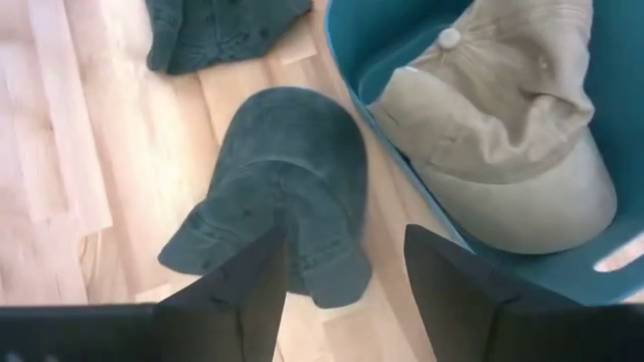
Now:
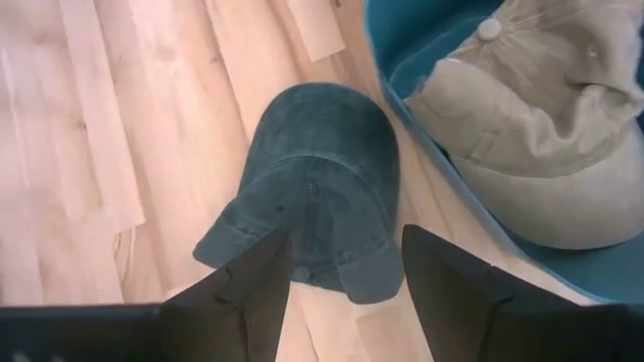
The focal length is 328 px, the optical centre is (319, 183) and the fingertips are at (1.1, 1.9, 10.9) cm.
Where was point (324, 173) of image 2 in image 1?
[290, 178]
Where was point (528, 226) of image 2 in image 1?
[487, 231]
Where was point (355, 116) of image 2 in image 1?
[323, 121]
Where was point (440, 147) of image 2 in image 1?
[401, 154]
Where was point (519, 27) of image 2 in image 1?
[477, 37]
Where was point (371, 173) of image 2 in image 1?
[337, 178]
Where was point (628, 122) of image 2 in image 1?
[576, 131]
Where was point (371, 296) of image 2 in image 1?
[336, 300]
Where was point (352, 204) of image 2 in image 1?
[318, 209]
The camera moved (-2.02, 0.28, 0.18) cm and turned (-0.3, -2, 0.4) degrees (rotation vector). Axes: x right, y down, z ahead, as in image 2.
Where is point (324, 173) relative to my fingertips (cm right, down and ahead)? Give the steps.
Match in image 1: (290, 178)
Lens distortion: small
With the camera's turn undone = (290, 178) rotated by (0.3, 2, -0.4) degrees = (301, 176)
Shift in x = 301 - 324 = -23 px
Pixels from centre = 301 - 319 = -18 px
Depth = (focal length * move right - pixels from centre * move ahead) / shift = (328 * (-2.02) - (-18) * 0.18) / (-23) = (-662.56 - (-3.24)) / (-23) = -659.32 / (-23) = 28.7 cm
Right of the camera = (x - centre x) * depth / focal length = (324 - 319) * 28.7 / 328 = 0.4 cm
Down from the camera = (y - centre y) * depth / focal length = (173 - 183) * 28.7 / 328 = -0.9 cm
From the fingertips = (right, down, depth) - fingertips = (0.4, -0.9, 28.7) - (1.1, 1.9, 10.9) = (-0.7, -2.8, 17.8) cm
If I closed now, would that point be between the fingertips? no
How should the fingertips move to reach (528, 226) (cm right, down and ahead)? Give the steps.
Match in image 1: (487, 231)
Lens distortion: small
With the camera's turn undone = (487, 231) rotated by (0.3, 2, -0.4) degrees = (502, 229)
Shift in x = 502 - 528 = -26 px
Pixels from centre = 502 - 319 = 183 px
Depth = (focal length * move right - pixels from centre * move ahead) / shift = (328 * (-2.02) - 183 * 0.18) / (-26) = (-662.56 - 32.94) / (-26) = -695.5 / (-26) = 26.8 cm
Right of the camera ~ 17.3 cm
Down from the camera ~ 3.6 cm
From the fingertips = (right, down, depth) - fingertips = (17.3, 3.6, 26.8) - (1.1, 1.9, 10.9) = (16.2, 1.7, 15.9) cm
If I closed now, would that point be between the fingertips? no
